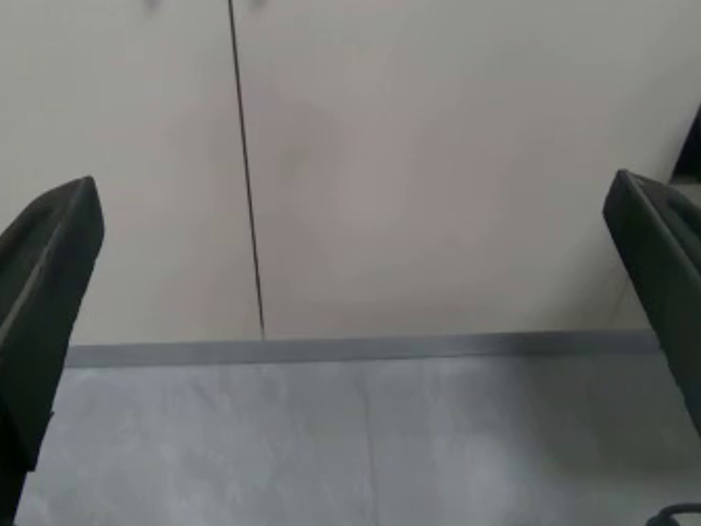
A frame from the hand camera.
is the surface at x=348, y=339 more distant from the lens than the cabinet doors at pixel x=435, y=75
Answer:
yes
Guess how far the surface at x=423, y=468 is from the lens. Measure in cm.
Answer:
I'd say 78 cm.
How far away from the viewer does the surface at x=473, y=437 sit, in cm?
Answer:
Its depth is about 81 cm.
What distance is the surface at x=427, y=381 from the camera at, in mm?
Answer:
Approximately 859 mm.
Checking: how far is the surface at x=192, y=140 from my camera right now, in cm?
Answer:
I'd estimate 58 cm.
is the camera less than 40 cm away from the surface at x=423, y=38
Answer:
no
